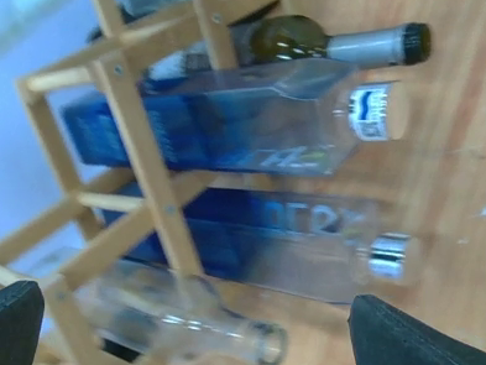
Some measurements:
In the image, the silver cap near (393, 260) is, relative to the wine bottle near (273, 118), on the right.
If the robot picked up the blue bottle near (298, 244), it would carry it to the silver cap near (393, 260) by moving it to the right in the frame.
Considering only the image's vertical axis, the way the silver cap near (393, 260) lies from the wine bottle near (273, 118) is down.
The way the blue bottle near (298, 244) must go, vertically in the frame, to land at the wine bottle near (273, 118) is up.
